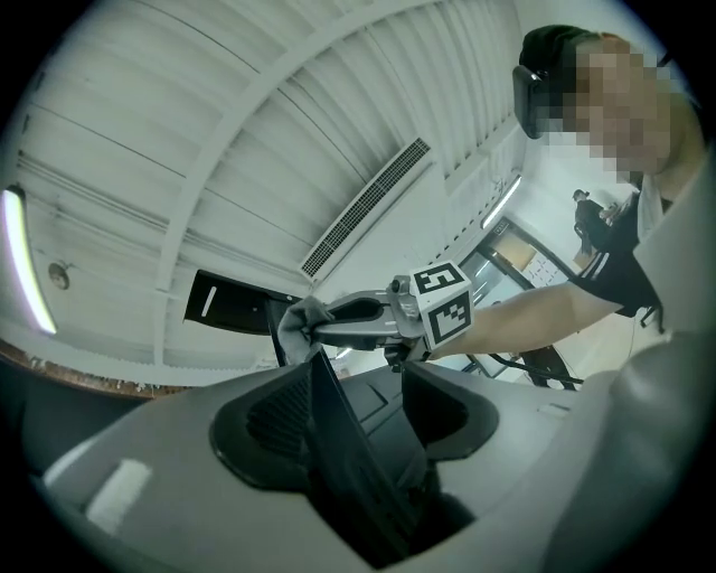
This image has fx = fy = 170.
Compute the norm of the vector from the surface at column 505, row 229 to the surface at column 416, row 246. (Unit: m)
approx. 2.28 m
what depth is the surface at column 414, row 175 at
(Unit: m)
approx. 1.15 m
What's the z-distance of the surface at column 505, row 229 from the camera? (Unit: m)
approx. 2.82 m
Which is farther out, the surface at column 502, row 184 or the surface at column 433, row 331?
the surface at column 502, row 184
